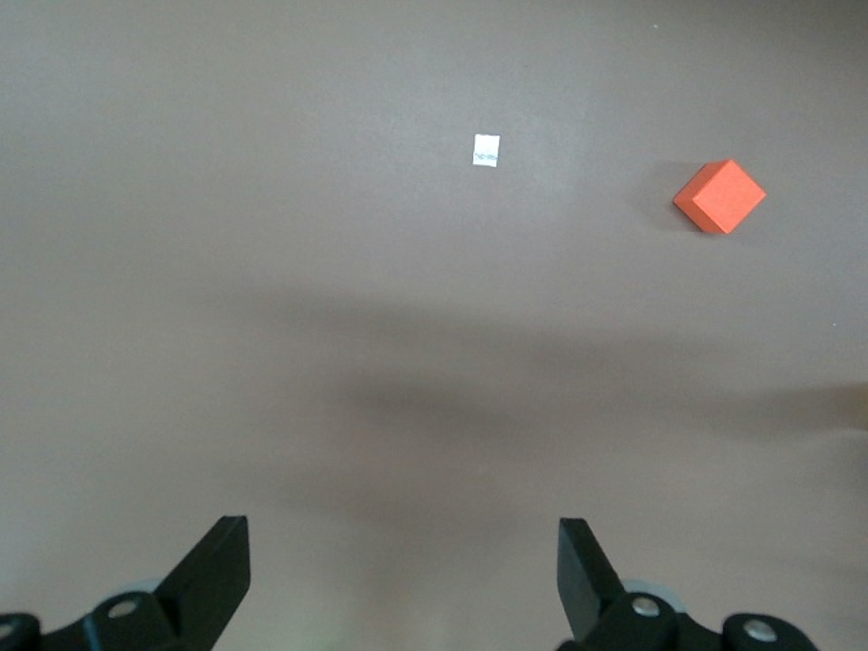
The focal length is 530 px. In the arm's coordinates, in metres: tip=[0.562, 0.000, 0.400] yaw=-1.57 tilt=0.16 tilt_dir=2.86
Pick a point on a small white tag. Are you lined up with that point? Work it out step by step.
Small white tag: pixel (487, 151)
Going straight down, the gripper lands at: (445, 297)
Gap right in the image ≈ 0.045 m
Gap up in the image ≈ 0.148 m
Image right, in the arm's axes = (cos(yaw), sin(yaw)) = (cos(-1.57), sin(-1.57)) = (0.001, -1.000)
Image up, in the arm's axes = (-sin(yaw), cos(yaw)) = (1.000, 0.001)
Move = gap right × image right + gap up × image up = 0.045 × (0.001, -1.000) + 0.148 × (1.000, 0.001) = (0.148, -0.045) m
Goal = tip + move = (0.562, 0.000) + (0.148, -0.045) = (0.710, -0.045) m
Distance to move = √(0.148² + (-0.045)²) = 0.155 m
Lined up (within 0.02 m)? 0.155 ≥ 0.02, so no
